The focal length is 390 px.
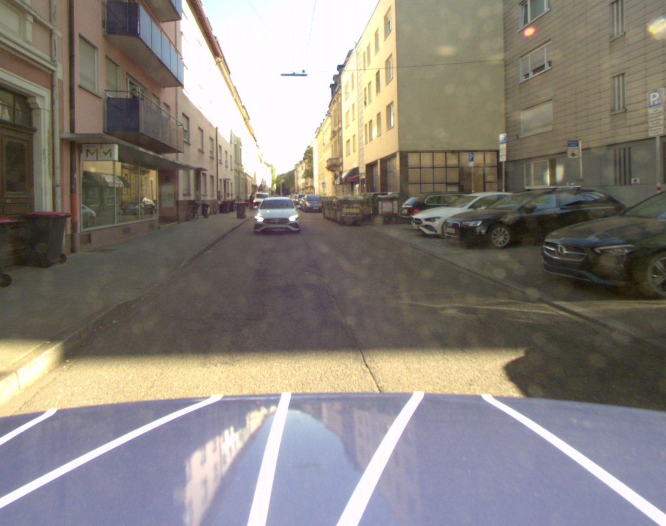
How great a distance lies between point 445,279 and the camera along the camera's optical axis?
8.03 meters

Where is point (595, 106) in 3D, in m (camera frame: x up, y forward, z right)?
(6.24, 15.99, 10.28)

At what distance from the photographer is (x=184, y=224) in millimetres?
18599

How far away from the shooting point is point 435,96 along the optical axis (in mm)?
21163

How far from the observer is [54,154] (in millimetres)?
7525

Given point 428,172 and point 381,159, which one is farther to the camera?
point 381,159

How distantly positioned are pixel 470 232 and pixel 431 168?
12.5m

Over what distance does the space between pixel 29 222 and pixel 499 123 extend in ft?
73.1

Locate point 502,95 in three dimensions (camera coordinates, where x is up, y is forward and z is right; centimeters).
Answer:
(925, 2162, 923)

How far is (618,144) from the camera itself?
15.3 m

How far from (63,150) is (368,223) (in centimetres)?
1377

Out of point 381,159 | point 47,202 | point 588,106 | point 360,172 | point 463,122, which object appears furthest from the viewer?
point 360,172

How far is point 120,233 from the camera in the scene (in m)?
11.3

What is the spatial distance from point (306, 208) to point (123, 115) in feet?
79.2

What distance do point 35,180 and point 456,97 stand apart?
67.3ft

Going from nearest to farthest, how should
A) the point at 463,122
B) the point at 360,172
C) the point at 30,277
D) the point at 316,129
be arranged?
1. the point at 30,277
2. the point at 463,122
3. the point at 360,172
4. the point at 316,129

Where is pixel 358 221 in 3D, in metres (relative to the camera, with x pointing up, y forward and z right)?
(2.05, 19.02, 1.12)

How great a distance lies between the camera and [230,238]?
14737 mm

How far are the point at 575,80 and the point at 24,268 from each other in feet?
66.9

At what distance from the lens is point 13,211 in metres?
6.85

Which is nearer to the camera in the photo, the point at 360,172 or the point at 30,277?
the point at 30,277

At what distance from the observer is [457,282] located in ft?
25.6

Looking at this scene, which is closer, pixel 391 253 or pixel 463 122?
pixel 391 253
